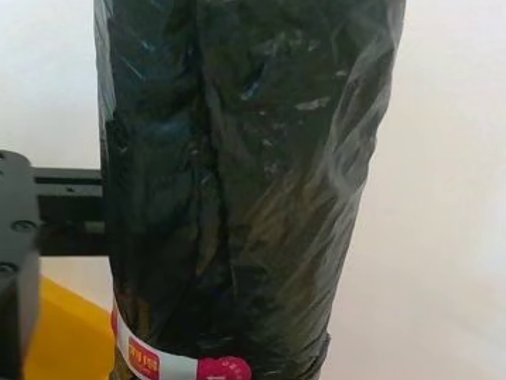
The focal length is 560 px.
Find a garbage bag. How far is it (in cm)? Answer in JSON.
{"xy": [248, 40], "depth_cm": 7.7}
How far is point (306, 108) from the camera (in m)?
0.084
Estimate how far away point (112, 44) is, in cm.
8.4
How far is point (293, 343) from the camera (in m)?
0.113
